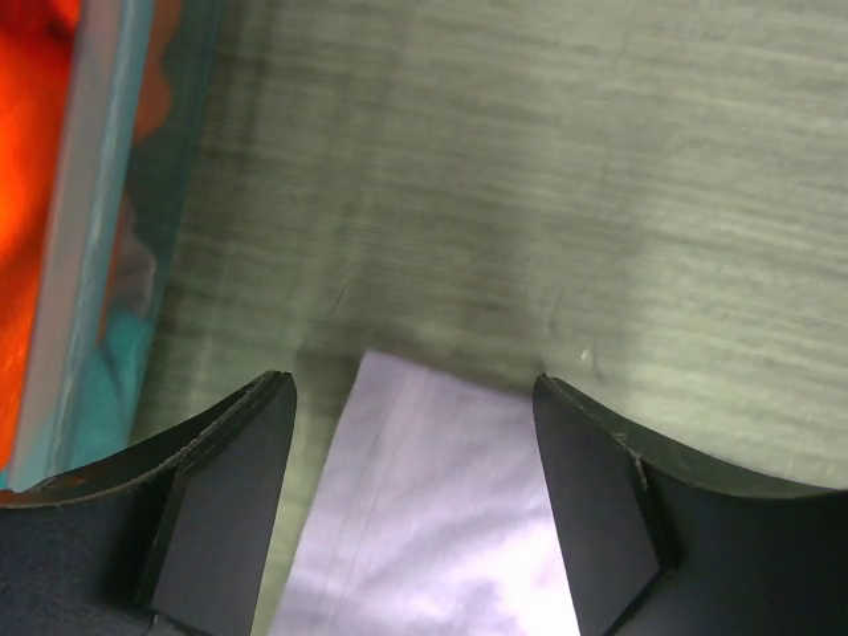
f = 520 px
- the lavender cloth at column 428, row 539 depth from viewpoint: 16 centimetres
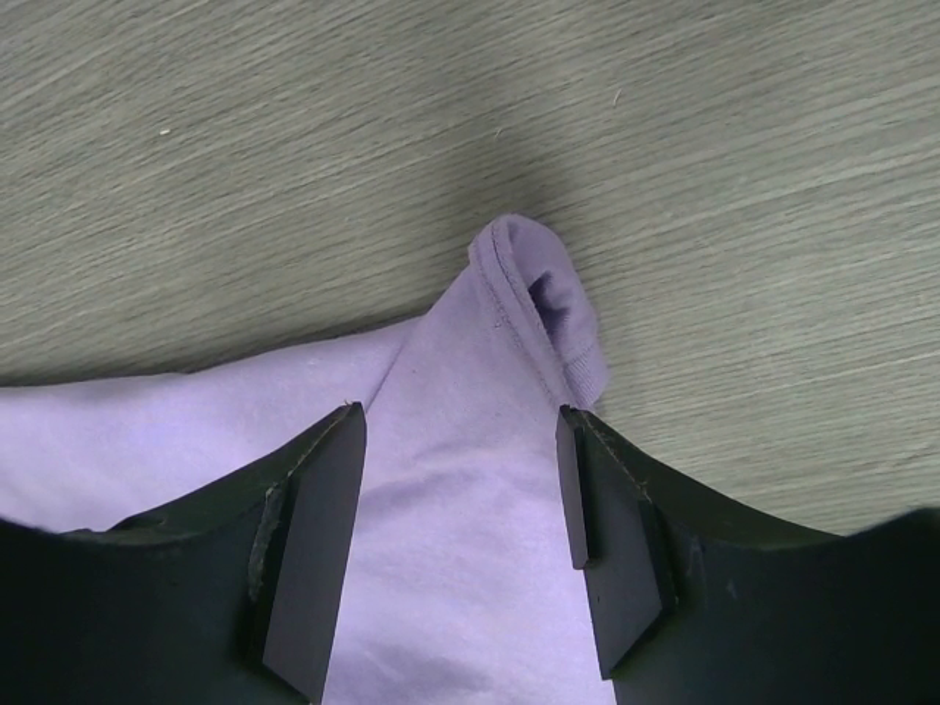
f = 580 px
- the lavender cloth at column 464, row 608 depth from viewpoint: 24 centimetres
